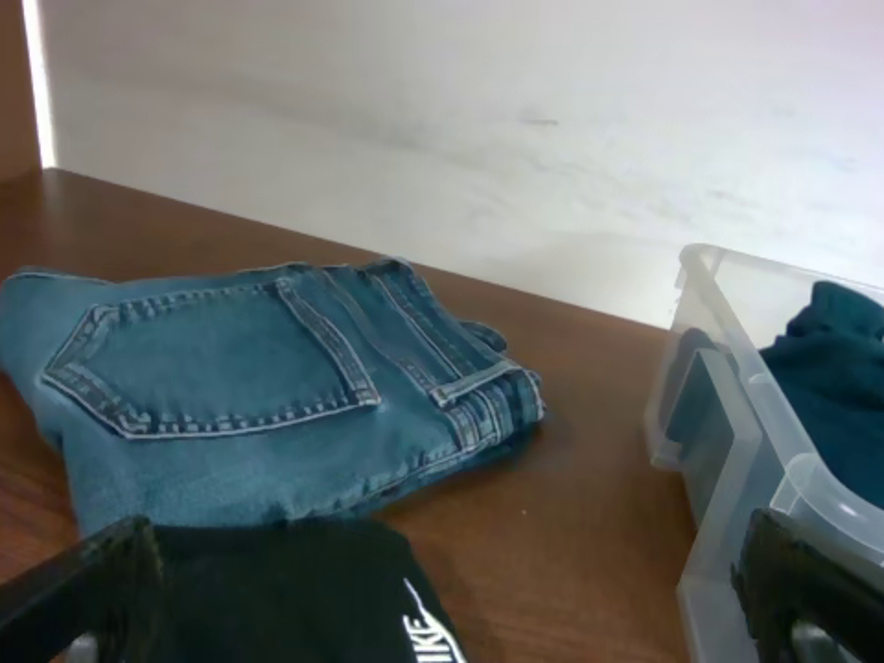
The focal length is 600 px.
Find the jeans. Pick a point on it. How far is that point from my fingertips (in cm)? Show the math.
Where the fingertips would meet: pixel (451, 544), depth ~ 9.5 cm
Jeans: pixel (256, 396), depth ~ 31.0 cm
Ahead = object depth - fingertip depth = 31.0 - 9.5 = 21.5 cm
Right of the fingertips ~ -10.3 cm
Down from the fingertips ~ -0.1 cm
Total distance = sqrt(ahead**2 + right**2 + down**2) = sqrt(21.5**2 + (-10.3)**2 + (-0.1)**2) = 23.8 cm
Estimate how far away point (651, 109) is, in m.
0.54
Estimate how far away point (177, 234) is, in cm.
59.2
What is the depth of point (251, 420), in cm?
29.6
